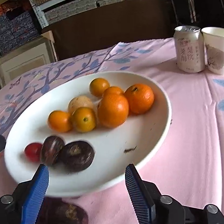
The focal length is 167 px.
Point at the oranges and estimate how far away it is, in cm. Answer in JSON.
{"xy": [113, 109], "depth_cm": 20.7}
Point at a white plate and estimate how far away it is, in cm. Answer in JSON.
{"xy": [162, 114], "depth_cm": 19.5}
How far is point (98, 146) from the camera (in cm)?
22.1
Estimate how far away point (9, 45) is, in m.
1.29
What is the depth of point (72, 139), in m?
0.25
